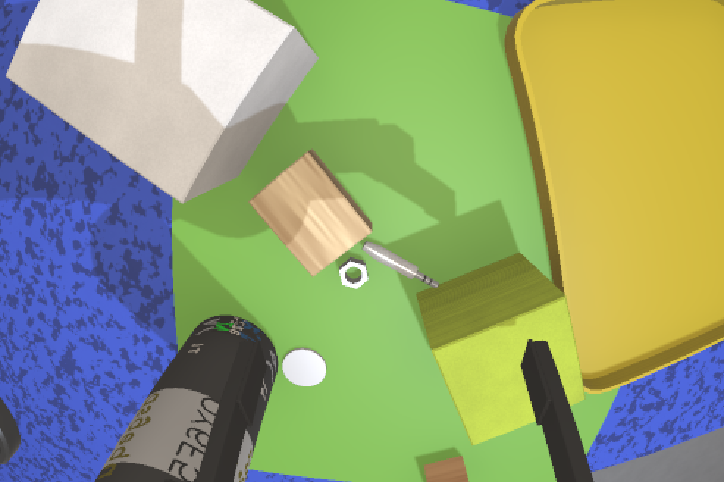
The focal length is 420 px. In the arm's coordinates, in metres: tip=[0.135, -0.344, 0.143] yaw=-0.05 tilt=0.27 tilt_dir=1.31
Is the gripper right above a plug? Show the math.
Plug: at (397, 263)
Going straight down, the gripper lands at: (385, 278)
Offset right in the image ≈ 0.005 m
Offset up in the image ≈ 0.010 m
Image right, in the arm's axes = (cos(yaw), sin(yaw)) = (cos(-0.05), sin(-0.05)) = (0.999, -0.050)
Image up, in the arm's axes = (-sin(yaw), cos(yaw)) = (0.050, 0.999)
Move = offset right × image right + offset up × image up = 0.005 × (0.999, -0.050) + 0.010 × (0.050, 0.999) = (0.005, 0.010) m
Goal = tip + move = (0.135, -0.344) + (0.005, 0.010) = (0.140, -0.334) m
Length of the move = √(0.005² + 0.010²) = 0.011 m
Lined up (within 0.02 m)? 0.011 < 0.02, so yes
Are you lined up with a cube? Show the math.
Cube: at (494, 338)
Going straight down, the gripper lands at: (385, 278)
Offset right in the image ≈ 0.041 m
Offset up in the image ≈ -0.004 m
Image right, in the arm's axes = (cos(yaw), sin(yaw)) = (cos(-0.05), sin(-0.05)) = (0.999, -0.050)
Image up, in the arm's axes = (-sin(yaw), cos(yaw)) = (0.050, 0.999)
Move = offset right × image right + offset up × image up = 0.041 × (0.999, -0.050) + (-0.004) × (0.050, 0.999) = (0.041, -0.006) m
Goal = tip + move = (0.135, -0.344) + (0.041, -0.006) = (0.176, -0.350) m
Length of the move = √(0.041² + (-0.006)²) = 0.041 m
Lined up (within 0.02 m)? 0.041 ≥ 0.02, so no
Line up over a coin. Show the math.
Coin: at (304, 366)
Going straight down, the gripper lands at: (385, 278)
Offset right in the image ≈ -0.045 m
Offset up in the image ≈ -0.050 m
Image right, in the arm's axes = (cos(yaw), sin(yaw)) = (cos(-0.05), sin(-0.05)) = (0.999, -0.050)
Image up, in the arm's axes = (-sin(yaw), cos(yaw)) = (0.050, 0.999)
Move = offset right × image right + offset up × image up = -0.045 × (0.999, -0.050) + (-0.050) × (0.050, 0.999) = (-0.047, -0.048) m
Goal = tip + move = (0.135, -0.344) + (-0.047, -0.048) = (0.088, -0.392) m
Length of the move = √((-0.047)² + (-0.048)²) = 0.067 m
Lined up before the move (within 0.02 m)? 0.067 ≥ 0.02, so no
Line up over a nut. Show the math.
Nut: at (353, 281)
Going straight down, the gripper lands at: (385, 278)
Offset right in the image ≈ -0.016 m
Offset up in the image ≈ 0.000 m
Image right, in the arm's axes = (cos(yaw), sin(yaw)) = (cos(-0.05), sin(-0.05)) = (0.999, -0.050)
Image up, in the arm's axes = (-sin(yaw), cos(yaw)) = (0.050, 0.999)
Move = offset right × image right + offset up × image up = -0.016 × (0.999, -0.050) + 0.000 × (0.050, 0.999) = (-0.016, 0.001) m
Goal = tip + move = (0.135, -0.344) + (-0.016, 0.001) = (0.119, -0.343) m
Length of the move = √((-0.016)² + 0.001²) = 0.016 m
Lined up before the move (within 0.02 m)? 0.016 < 0.02, so yes
